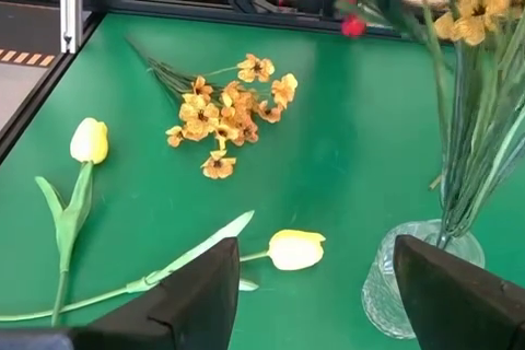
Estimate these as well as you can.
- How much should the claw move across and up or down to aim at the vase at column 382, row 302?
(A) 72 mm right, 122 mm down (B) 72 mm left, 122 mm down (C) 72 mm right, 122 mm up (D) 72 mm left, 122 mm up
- (A)
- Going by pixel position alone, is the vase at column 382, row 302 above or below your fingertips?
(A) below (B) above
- (A)
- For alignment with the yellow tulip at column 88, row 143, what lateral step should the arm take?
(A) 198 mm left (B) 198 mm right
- (A)
